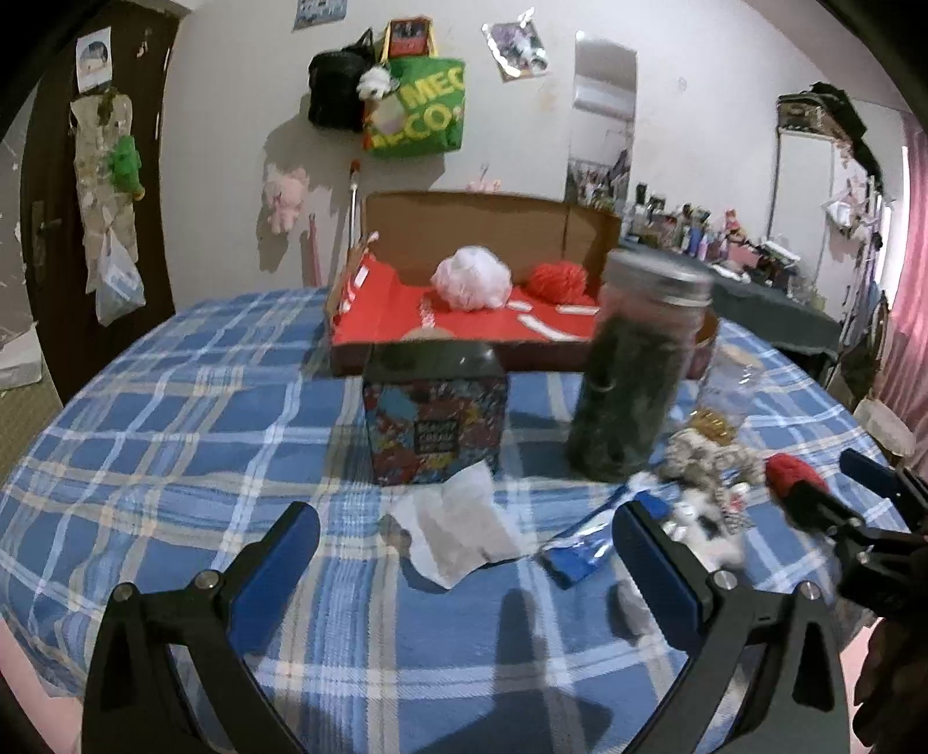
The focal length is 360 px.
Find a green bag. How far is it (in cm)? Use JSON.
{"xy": [420, 119], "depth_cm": 84.4}
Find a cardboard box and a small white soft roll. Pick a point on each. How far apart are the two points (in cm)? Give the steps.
Cardboard box: pixel (378, 299), depth ~ 36.1 cm
Small white soft roll: pixel (471, 278), depth ~ 37.6 cm
Offset across the image ~ 10.3 cm
Depth offset = 37.6 - 36.1 = 1.5 cm
Distance = sqrt(offset across the image**2 + depth offset**2) = sqrt(10.3**2 + 1.5**2) = 10.4 cm
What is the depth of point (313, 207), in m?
1.120
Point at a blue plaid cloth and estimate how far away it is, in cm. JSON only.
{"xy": [220, 420], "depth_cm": 21.6}
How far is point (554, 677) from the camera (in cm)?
10.5
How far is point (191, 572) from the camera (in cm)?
11.9
